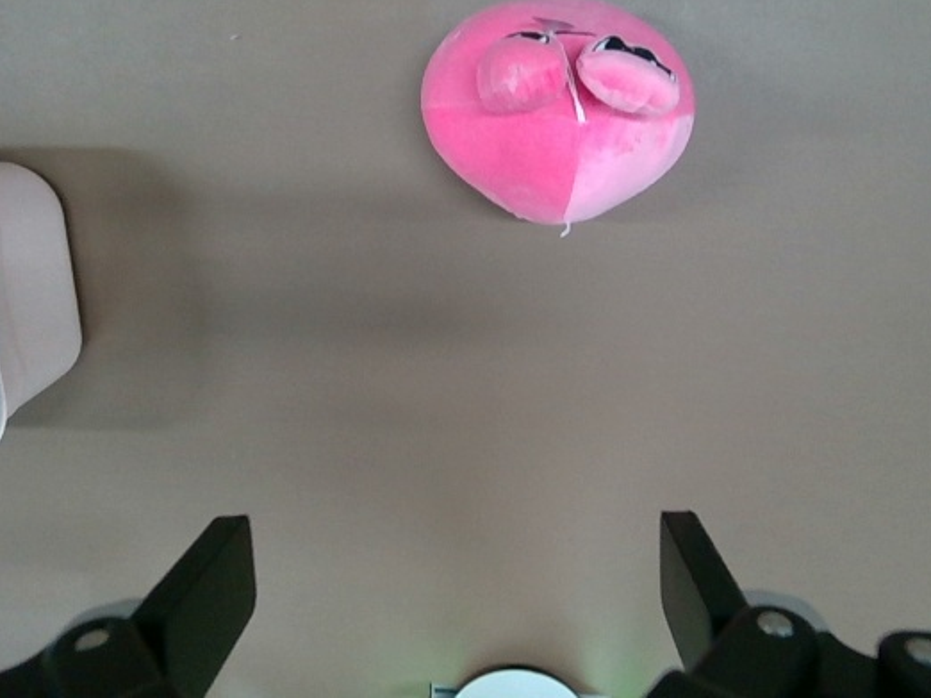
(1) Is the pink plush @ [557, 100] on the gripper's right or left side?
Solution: Confirmed: right.
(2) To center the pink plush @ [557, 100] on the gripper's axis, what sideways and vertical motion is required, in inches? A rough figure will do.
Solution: Go 2 in right and 5 in up.
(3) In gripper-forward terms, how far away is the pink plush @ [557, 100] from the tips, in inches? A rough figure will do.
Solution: About 10 in, forward only.
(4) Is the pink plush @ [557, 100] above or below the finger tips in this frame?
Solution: In the frame, the pink plush @ [557, 100] is above the finger tips.
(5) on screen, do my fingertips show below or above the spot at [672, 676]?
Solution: The fingertips appear above the spot at [672, 676] in the 2D image.
